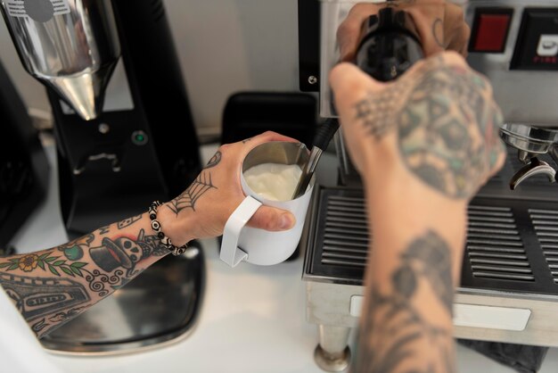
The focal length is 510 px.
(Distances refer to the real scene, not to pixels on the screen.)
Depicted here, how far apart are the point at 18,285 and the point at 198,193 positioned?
0.25 meters

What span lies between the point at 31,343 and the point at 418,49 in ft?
1.35

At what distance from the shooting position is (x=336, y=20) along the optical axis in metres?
0.43

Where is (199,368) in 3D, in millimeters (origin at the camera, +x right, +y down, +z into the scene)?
(-107, 245, 692)

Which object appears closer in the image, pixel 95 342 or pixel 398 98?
pixel 398 98

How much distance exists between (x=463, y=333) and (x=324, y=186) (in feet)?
0.79

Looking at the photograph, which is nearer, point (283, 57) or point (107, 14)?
point (107, 14)

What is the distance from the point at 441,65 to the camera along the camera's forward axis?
0.35 meters

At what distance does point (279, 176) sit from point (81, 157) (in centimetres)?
36

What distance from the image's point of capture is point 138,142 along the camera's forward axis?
752mm

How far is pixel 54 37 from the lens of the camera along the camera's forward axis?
1.83 feet

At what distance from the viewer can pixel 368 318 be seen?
34cm

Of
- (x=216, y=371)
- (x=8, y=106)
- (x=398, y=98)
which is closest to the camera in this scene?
(x=398, y=98)

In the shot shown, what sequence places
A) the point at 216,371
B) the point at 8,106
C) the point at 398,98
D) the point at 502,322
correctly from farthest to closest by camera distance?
the point at 8,106, the point at 216,371, the point at 502,322, the point at 398,98

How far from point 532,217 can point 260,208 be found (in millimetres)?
341

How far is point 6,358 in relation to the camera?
0.41 metres

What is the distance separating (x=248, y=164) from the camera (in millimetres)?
551

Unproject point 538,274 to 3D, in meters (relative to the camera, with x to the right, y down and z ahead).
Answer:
(0.28, 0.09, 0.55)

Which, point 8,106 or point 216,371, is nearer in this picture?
point 216,371

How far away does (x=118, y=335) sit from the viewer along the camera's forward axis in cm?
72

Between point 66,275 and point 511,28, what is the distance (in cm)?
54

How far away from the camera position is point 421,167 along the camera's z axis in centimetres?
33

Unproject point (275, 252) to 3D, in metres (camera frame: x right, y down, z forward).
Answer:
(0.00, 0.07, 0.53)
